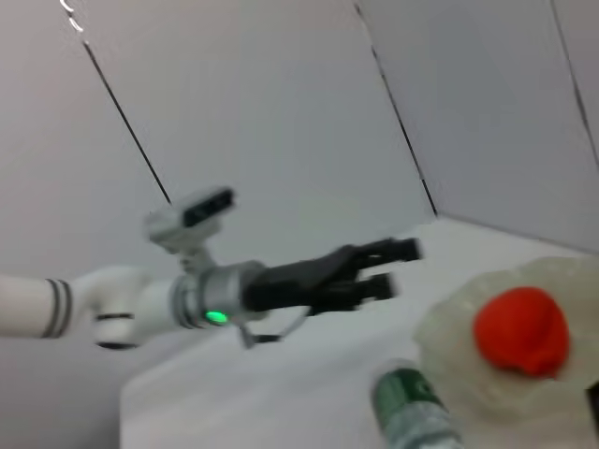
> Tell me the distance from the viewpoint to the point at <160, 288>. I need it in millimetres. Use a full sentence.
From the lens, the point at <160, 288> is about 610 millimetres away.
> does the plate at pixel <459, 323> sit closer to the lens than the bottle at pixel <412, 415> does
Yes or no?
no
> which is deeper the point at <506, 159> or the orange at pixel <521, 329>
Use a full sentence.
Comparing the orange at pixel <521, 329> and the point at <506, 159>, the more distant object is the point at <506, 159>.
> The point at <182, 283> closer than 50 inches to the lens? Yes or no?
yes
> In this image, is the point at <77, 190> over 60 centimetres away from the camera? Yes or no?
yes
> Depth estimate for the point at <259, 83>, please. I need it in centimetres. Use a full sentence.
The depth of the point at <259, 83> is 85.1 centimetres.
